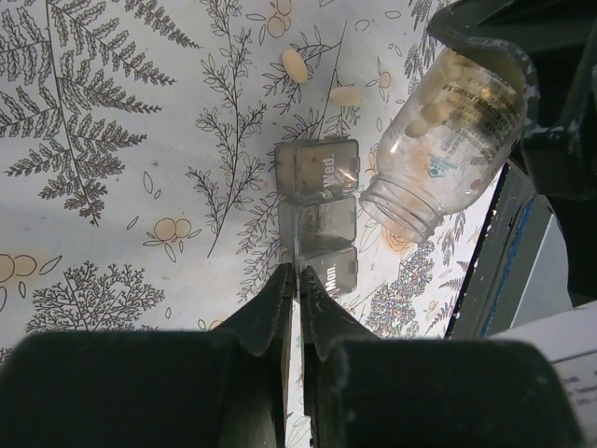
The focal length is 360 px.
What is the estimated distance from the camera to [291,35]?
0.567 feet

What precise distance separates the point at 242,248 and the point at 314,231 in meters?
0.04

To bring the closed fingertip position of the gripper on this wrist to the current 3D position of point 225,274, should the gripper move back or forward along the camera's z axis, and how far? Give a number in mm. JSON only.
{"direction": "forward", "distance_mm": 35}

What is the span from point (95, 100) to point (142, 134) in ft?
0.07

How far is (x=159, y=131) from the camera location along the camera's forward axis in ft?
0.49

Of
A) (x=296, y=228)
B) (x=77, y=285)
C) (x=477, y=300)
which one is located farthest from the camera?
(x=477, y=300)

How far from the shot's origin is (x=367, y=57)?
0.20m

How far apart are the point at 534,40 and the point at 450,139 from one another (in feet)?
0.13

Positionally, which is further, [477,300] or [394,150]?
[477,300]

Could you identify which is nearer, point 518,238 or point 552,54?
point 552,54

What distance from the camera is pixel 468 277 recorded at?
33.1cm

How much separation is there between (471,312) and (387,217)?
24.5 cm

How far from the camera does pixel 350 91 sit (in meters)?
0.20

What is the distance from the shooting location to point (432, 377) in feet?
0.10

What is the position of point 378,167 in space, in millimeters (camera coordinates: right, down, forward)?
(35, -27, 164)

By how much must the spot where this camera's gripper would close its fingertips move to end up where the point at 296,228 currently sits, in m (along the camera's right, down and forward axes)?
(0.000, -0.019, 0.024)

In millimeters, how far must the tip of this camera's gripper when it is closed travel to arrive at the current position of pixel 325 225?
40

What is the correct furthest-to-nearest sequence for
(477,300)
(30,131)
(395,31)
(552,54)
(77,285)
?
(477,300) > (395,31) > (77,285) > (30,131) > (552,54)

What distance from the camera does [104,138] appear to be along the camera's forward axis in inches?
5.47

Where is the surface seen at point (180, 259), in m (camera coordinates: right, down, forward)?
(-0.055, 0.015, 0.169)

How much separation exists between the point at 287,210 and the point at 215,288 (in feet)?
0.18

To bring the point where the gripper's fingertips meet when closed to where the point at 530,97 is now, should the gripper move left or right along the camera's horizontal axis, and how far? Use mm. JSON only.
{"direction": "right", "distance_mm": 57}

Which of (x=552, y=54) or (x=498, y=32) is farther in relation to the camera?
(x=498, y=32)

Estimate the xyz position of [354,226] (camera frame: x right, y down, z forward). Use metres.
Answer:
(0.029, -0.001, 0.191)

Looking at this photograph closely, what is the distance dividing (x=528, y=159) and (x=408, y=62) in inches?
6.37

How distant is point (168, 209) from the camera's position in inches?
6.29

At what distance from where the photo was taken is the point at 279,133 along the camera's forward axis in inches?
7.17
